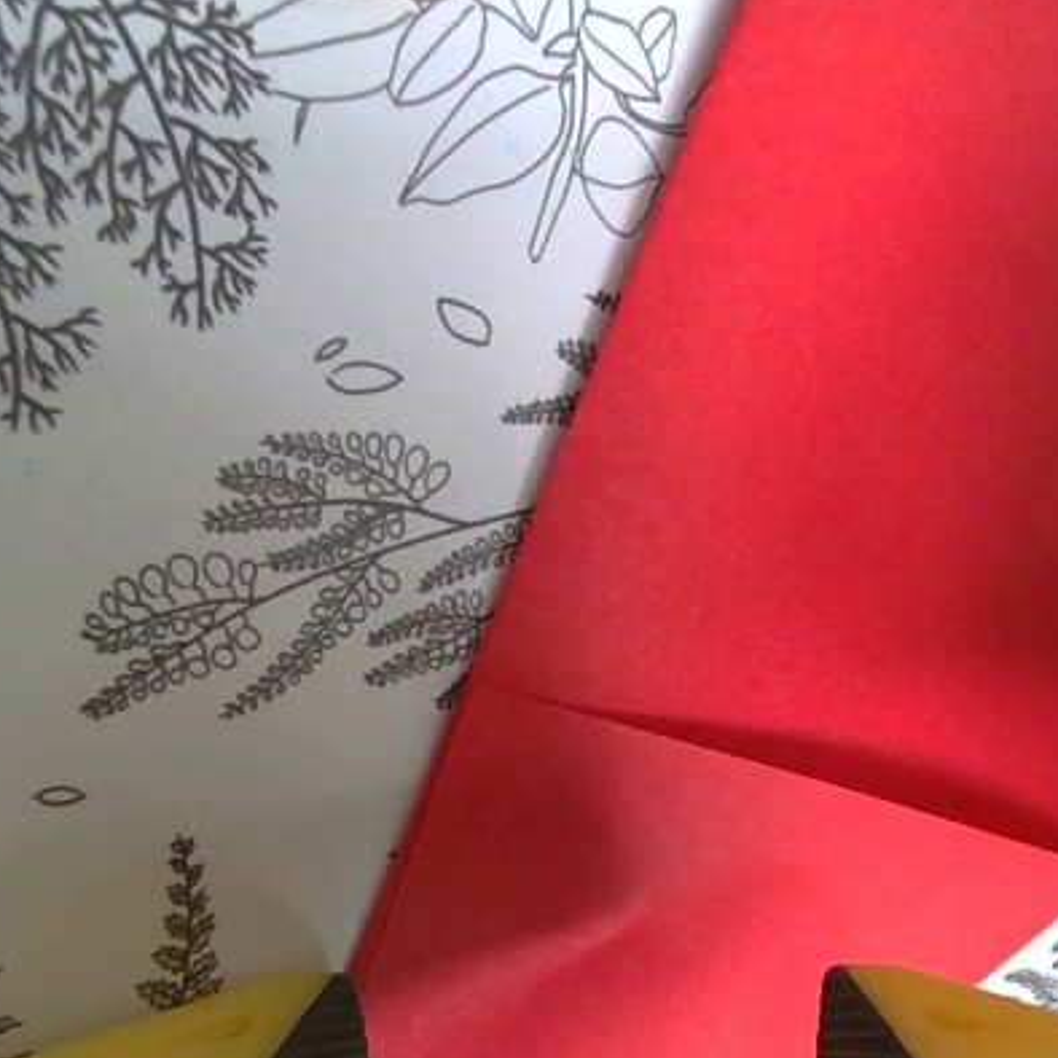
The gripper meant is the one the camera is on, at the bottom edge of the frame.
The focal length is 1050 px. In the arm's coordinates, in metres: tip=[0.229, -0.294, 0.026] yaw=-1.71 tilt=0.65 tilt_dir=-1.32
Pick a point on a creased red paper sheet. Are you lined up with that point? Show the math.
Creased red paper sheet: at (793, 720)
Going straight down, the gripper lands at: (521, 960)
Error right in the image ≈ 0.036 m
Error up in the image ≈ 0.018 m
Image right, in the arm's axes = (cos(yaw), sin(yaw)) = (cos(-1.71), sin(-1.71)) = (-0.139, -0.990)
Image up, in the arm's axes = (-sin(yaw), cos(yaw)) = (0.990, -0.139)
Move = error right × image right + error up × image up = 0.036 × (-0.139, -0.990) + 0.018 × (0.990, -0.139) = (0.013, -0.038) m
Goal = tip + move = (0.229, -0.294) + (0.013, -0.038) = (0.242, -0.332) m
Length of the move = √(0.013² + (-0.038)²) = 0.040 m
Lined up (within 0.02 m)? 0.040 ≥ 0.02, so no
